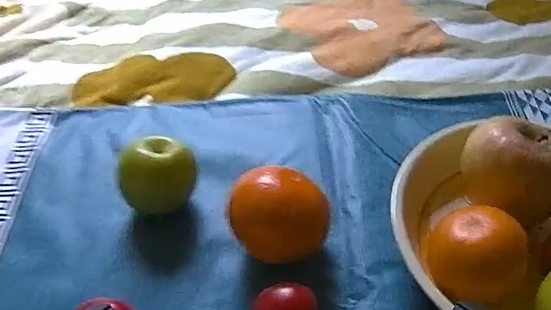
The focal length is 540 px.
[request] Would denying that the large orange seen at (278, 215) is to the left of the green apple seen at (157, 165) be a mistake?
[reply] No.
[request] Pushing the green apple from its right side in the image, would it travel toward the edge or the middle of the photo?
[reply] The edge.
